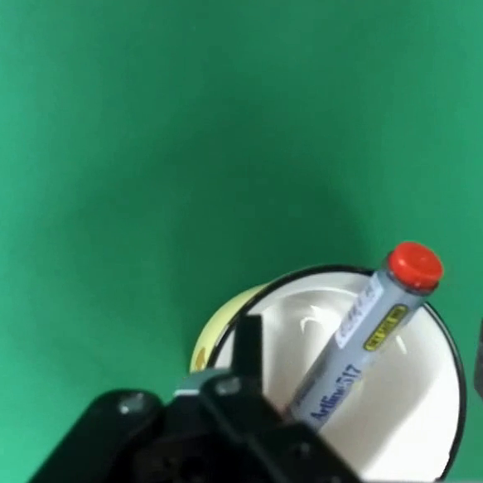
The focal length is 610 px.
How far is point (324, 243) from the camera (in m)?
0.298
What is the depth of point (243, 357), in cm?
13.8
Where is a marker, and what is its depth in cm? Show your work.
Location: (399, 287)
Edges: (342, 320), (380, 350)
Apparent span = √((380 - 342)² + (350 - 320)²) = 48 px
Real span ≈ 1.5 cm
Depth = focal length × real span / apparent span = 610 × 1.5 / 48 = 19.1 cm
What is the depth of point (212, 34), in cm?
28.6
